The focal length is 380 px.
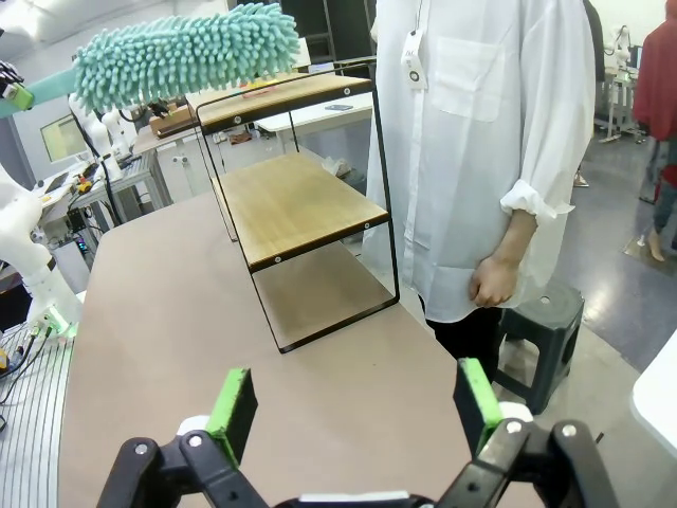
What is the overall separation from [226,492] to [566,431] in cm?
9.1

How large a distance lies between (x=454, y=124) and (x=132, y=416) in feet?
2.277

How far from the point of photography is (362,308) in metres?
0.608

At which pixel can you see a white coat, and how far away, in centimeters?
[486,137], 56.8 centimeters

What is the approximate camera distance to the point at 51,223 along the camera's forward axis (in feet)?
6.828

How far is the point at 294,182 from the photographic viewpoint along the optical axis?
0.670 meters

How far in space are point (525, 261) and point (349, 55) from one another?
743.6 centimetres

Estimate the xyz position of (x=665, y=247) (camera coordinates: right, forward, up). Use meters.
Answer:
(1.946, 1.665, 0.095)

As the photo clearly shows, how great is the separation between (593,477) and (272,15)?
0.509 metres

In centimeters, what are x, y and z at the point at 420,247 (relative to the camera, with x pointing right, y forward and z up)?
(16.8, 77.3, 3.3)

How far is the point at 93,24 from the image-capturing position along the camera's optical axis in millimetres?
4207

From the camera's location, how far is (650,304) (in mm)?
1376

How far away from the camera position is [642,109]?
1.299 metres

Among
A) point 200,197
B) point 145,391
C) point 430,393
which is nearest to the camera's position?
point 430,393

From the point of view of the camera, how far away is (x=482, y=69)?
0.519 metres

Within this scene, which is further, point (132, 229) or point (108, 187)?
point (108, 187)

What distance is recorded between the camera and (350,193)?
591 mm

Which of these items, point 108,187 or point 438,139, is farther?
point 108,187
